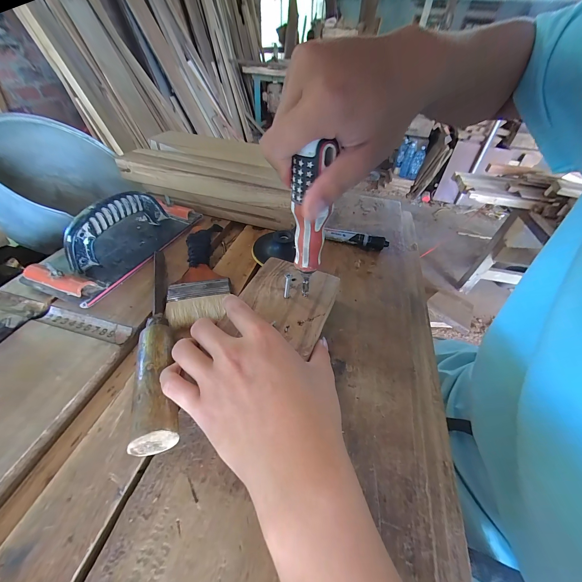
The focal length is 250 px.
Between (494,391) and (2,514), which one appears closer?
(2,514)

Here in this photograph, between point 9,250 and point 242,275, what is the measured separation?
47.6cm

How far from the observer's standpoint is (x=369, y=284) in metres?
0.335

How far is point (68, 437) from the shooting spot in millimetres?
210

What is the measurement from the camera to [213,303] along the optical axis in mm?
280

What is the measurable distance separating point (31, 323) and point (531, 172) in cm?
171.1

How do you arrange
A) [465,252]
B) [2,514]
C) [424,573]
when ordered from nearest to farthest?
[424,573], [2,514], [465,252]

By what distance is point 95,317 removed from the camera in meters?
0.279

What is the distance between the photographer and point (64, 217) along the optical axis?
0.403 m

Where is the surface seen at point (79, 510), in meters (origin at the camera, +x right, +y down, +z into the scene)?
(-0.141, 0.147, 0.166)

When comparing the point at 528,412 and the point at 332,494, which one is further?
the point at 528,412

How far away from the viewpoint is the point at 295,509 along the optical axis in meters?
0.115

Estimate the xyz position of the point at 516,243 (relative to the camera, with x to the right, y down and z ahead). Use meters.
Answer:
(1.127, -0.239, 1.242)

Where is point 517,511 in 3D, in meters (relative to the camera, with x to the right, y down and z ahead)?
(0.196, 0.191, 0.214)

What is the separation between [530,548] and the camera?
19.9cm

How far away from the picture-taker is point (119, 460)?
7.32 inches

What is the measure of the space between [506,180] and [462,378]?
1263 millimetres

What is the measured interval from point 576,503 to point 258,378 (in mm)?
250

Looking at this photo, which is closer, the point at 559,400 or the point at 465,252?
the point at 559,400

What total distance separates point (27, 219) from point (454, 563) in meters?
0.663

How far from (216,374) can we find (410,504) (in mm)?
164

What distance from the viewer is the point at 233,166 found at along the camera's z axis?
416 millimetres

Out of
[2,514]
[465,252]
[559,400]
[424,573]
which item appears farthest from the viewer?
[465,252]
